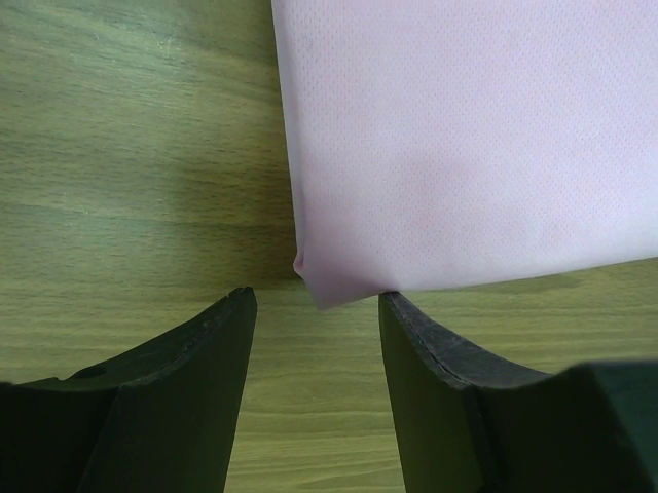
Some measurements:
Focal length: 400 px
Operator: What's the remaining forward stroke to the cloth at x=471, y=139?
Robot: Roughly 2.8 centimetres.
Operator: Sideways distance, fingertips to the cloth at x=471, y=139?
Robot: Just about 5.1 centimetres to the right.
